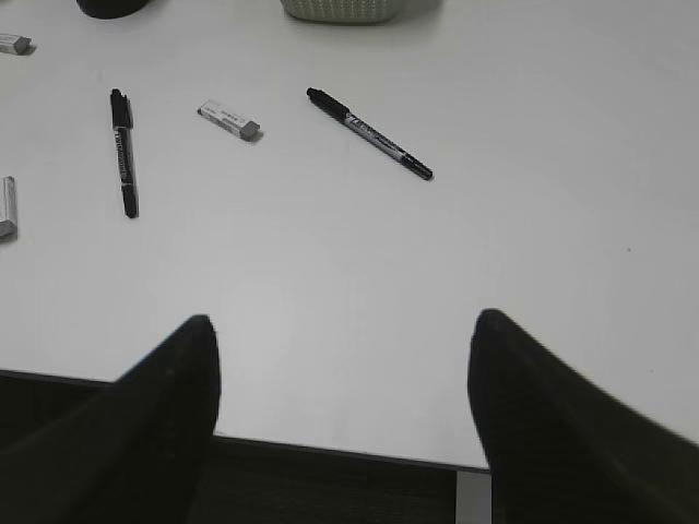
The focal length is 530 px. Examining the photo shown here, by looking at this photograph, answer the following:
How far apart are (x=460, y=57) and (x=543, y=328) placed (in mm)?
270

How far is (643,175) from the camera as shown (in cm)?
42.3

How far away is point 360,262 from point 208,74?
0.803ft

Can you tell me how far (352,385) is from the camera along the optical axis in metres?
0.342

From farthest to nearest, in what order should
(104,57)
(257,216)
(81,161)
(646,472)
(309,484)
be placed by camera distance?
(309,484) > (104,57) > (81,161) > (257,216) > (646,472)

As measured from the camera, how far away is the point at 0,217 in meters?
0.408

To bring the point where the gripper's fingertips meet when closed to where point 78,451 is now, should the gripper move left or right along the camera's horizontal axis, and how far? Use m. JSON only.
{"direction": "left", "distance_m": 0.034}

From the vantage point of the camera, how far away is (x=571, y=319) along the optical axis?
14.24 inches

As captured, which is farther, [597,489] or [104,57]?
[104,57]

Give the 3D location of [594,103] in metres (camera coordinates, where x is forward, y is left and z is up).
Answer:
(0.464, -0.209, 0.119)

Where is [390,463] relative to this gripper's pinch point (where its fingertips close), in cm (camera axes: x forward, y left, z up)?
(20.9, -2.5, -11.0)

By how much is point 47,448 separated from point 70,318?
1.118 feet

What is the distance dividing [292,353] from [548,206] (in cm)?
22.1

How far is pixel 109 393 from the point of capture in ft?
0.278

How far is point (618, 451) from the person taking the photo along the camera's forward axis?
69 millimetres

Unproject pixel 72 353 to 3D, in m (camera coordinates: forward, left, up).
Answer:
(0.360, 0.186, -0.074)

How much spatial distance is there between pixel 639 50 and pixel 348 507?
0.844 meters

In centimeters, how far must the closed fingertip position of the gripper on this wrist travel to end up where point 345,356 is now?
23.6

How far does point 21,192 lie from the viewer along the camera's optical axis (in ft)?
1.419

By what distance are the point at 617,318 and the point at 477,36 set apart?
29.6 cm

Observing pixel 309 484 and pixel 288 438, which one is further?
pixel 309 484

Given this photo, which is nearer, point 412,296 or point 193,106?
point 412,296

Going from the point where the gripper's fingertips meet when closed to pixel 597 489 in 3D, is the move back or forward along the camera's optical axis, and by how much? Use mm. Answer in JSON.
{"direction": "back", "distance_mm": 54}

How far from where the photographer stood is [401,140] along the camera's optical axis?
0.449 metres

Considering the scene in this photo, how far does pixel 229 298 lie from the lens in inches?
14.82

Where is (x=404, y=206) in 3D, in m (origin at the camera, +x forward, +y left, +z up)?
(0.413, -0.041, 0.027)

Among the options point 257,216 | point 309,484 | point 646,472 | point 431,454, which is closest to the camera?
point 646,472
